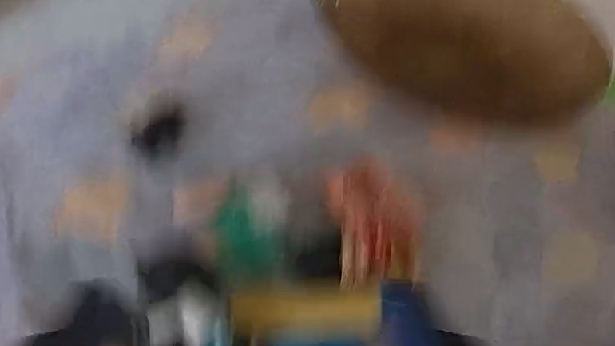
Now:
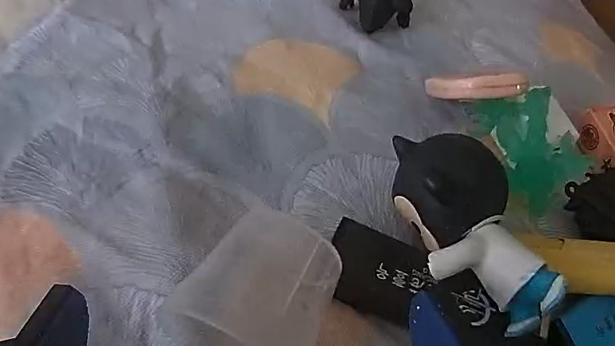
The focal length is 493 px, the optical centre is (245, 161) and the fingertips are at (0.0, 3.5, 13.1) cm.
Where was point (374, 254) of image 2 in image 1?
[130, 330]
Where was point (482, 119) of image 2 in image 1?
[213, 219]
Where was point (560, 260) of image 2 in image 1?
[267, 314]
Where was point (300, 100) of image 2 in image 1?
[97, 230]
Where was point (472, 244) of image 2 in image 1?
[173, 321]
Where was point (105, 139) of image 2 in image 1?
out of view
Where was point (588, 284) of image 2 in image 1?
[292, 324]
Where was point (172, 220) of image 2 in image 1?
[26, 322]
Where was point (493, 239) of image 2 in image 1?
[186, 315]
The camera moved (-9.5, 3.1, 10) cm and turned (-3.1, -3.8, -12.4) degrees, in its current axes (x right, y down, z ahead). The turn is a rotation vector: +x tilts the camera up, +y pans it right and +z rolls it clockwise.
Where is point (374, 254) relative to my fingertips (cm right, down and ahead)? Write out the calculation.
In image 1: (130, 330)
Lens distortion: too large to triangulate
Estimated depth: about 13.9 cm
Right of the camera: about 3.8 cm
Down from the camera: about 2.7 cm
Offset = (right, down, depth) - fingertips = (3.8, 2.7, 13.9) - (0.0, 3.5, 13.1) = (3.8, -0.8, 0.8) cm
Is that point where the fingertips would close? maybe
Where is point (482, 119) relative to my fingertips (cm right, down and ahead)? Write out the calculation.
In image 1: (213, 219)
Lens distortion: too large to triangulate
Estimated depth: about 17.3 cm
Right of the camera: about 9.1 cm
Down from the camera: about -1.6 cm
Offset = (right, down, depth) - fingertips = (9.1, -1.6, 17.3) - (0.0, 3.5, 13.1) = (9.1, -5.1, 4.2) cm
Is that point where the fingertips would close? no
